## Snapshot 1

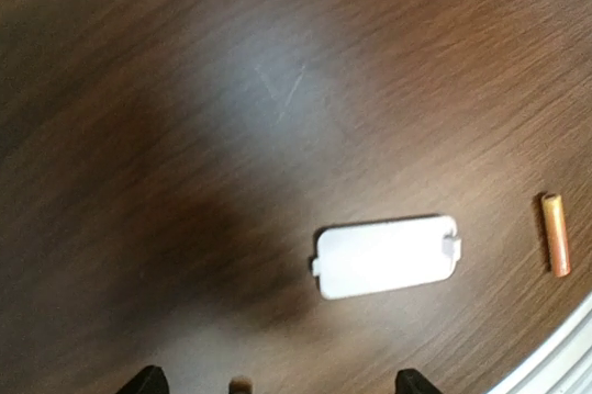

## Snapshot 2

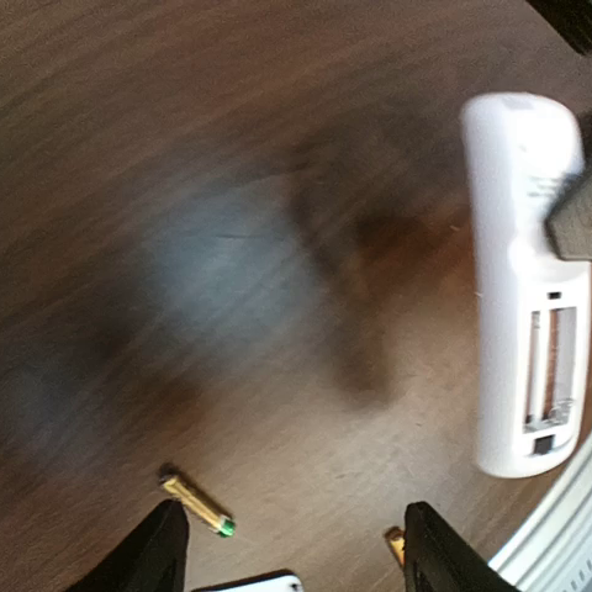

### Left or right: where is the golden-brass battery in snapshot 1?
right

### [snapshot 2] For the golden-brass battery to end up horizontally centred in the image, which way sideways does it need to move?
right

